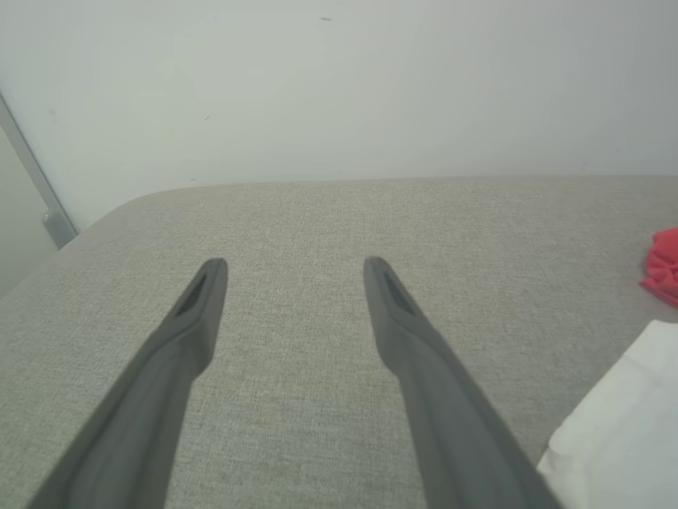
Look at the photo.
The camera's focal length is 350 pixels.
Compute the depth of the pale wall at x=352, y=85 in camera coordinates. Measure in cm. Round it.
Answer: 50 centimeters
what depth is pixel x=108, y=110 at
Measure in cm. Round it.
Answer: 56 centimeters
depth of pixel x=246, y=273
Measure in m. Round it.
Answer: 0.27 meters
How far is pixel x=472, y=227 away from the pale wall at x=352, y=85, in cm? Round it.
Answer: 32 centimeters
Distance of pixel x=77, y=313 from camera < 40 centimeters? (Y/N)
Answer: Y
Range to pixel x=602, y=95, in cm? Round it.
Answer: 48 centimeters
